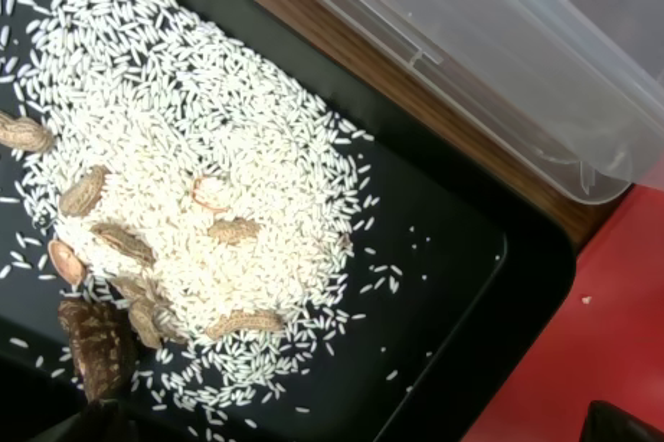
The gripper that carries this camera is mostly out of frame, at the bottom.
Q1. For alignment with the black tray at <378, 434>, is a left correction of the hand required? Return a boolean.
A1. false

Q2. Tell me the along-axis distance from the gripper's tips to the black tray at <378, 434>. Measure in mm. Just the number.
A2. 108

